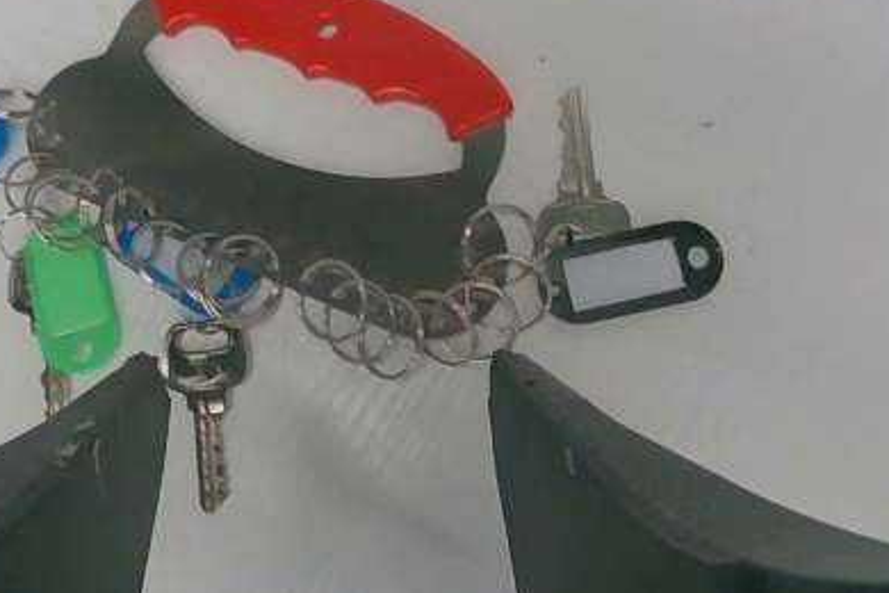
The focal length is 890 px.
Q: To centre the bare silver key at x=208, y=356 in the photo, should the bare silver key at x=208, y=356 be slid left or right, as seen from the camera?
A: right
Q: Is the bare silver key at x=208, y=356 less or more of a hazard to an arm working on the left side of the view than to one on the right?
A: more
